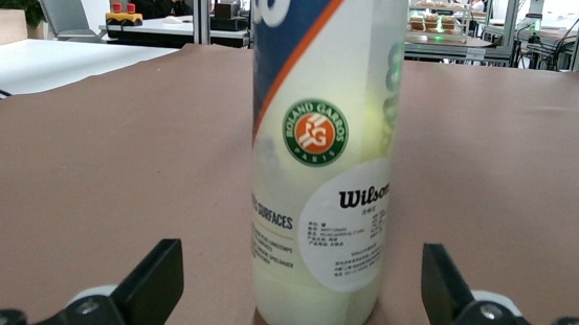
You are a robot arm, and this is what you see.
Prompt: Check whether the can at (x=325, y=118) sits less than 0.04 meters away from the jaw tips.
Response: No.

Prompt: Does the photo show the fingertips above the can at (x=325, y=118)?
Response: No.

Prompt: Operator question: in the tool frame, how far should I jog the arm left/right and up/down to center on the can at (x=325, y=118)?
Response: Right by 0.009 meters, up by 0.058 meters.

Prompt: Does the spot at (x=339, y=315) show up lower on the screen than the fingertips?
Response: Yes.

